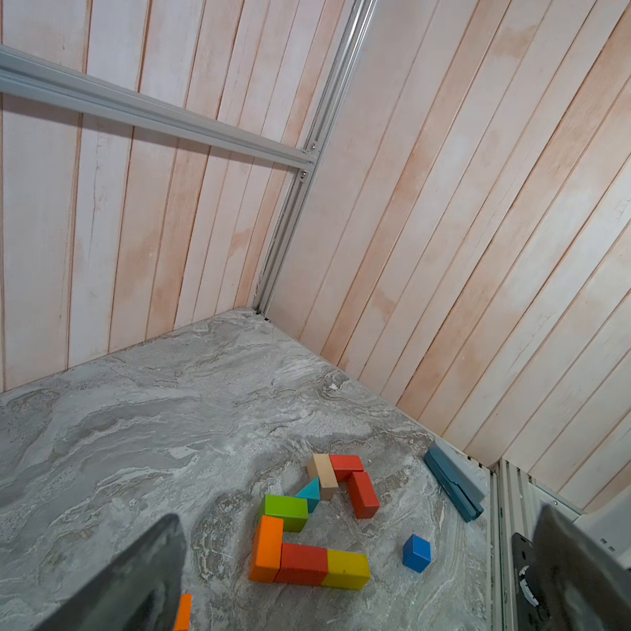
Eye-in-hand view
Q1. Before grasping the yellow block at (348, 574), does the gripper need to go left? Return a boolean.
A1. true

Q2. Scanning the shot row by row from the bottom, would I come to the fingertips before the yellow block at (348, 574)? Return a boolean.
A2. False.

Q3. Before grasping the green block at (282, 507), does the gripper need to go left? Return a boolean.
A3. true

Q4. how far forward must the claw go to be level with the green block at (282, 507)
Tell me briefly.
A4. 25.2 centimetres forward.

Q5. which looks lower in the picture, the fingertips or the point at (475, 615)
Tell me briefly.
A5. The point at (475, 615) is lower in the picture.

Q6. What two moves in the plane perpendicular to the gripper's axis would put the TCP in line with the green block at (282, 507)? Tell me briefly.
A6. You'd move 10.1 centimetres left and 32.8 centimetres down.

